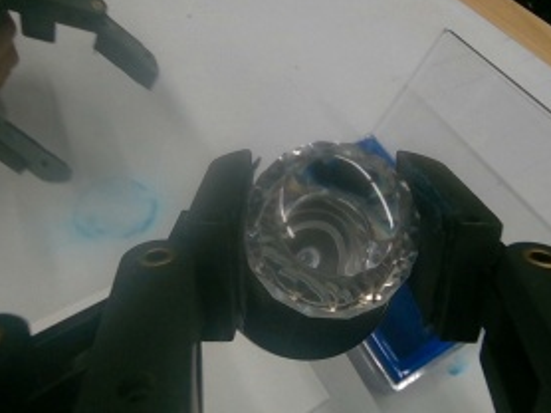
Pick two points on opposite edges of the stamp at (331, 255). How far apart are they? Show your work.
Real size ≈ 3.5 cm
Edge pixels: (331, 143), (331, 318)
Apparent size = 318 - 143 = 175 px
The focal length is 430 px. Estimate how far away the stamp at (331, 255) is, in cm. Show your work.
Distance from the camera = focal length * real size / apparent size = 430 * 3.5 / 175 = 8.6 cm
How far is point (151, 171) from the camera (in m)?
0.278
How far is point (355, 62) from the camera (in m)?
0.370
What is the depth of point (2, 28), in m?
0.228
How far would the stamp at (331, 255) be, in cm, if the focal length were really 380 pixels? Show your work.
Distance from the camera = focal length * real size / apparent size = 380 * 3.5 / 175 = 7.6 cm
